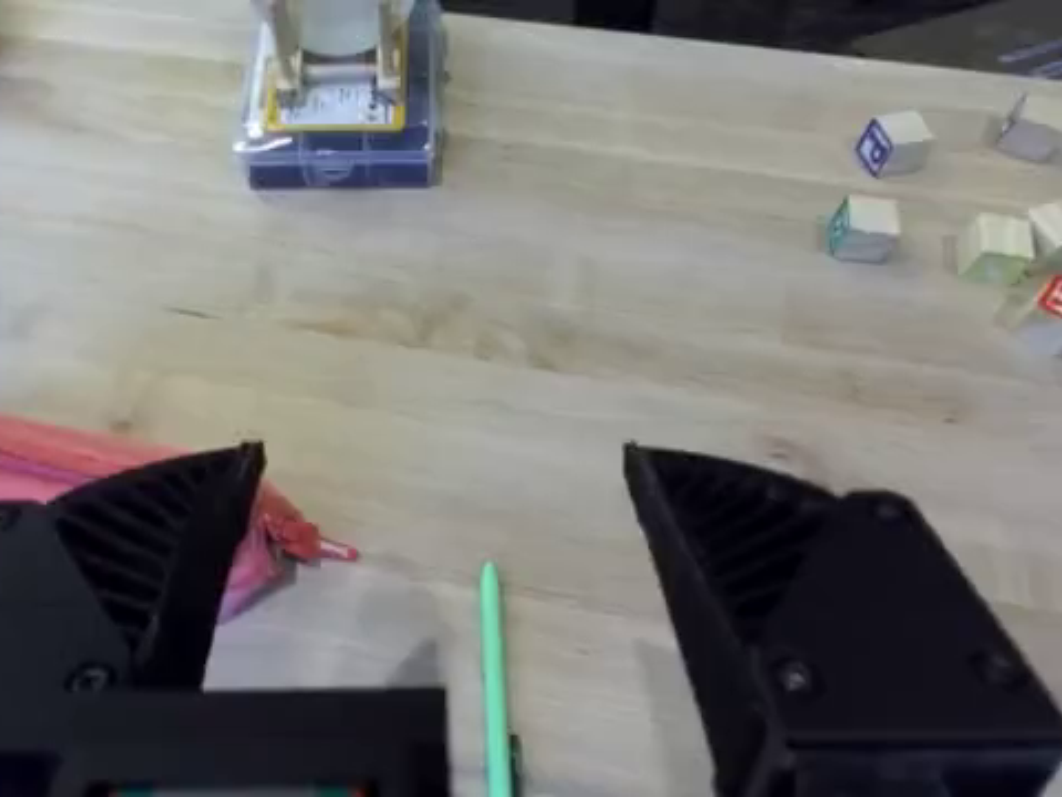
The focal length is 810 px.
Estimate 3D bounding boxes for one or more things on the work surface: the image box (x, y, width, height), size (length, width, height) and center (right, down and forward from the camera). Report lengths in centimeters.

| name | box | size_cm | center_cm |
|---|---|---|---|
| wooden letter block | [956, 213, 79, 73] | [3.4, 3.3, 3.1] | [28.3, -8.9, 53.7] |
| wooden letter block | [827, 195, 73, 68] | [3.3, 3.3, 3.2] | [20.6, -10.4, 53.7] |

